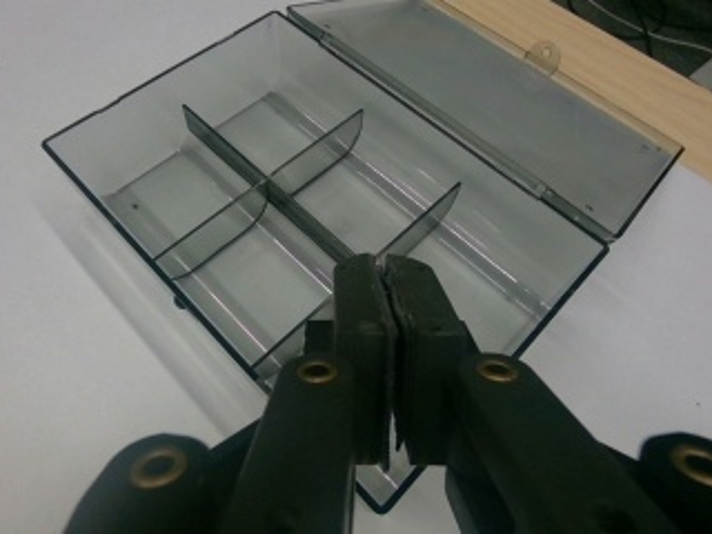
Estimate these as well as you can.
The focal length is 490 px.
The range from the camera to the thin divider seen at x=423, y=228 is 21.1 centimeters.
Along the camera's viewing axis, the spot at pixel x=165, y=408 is 18.1 centimeters out.
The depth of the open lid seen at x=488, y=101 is 26.9 centimeters.
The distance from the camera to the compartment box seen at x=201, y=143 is 24.1 centimeters.
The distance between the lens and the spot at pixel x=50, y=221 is 21.7 centimeters.
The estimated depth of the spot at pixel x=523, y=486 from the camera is 5.4 centimeters.
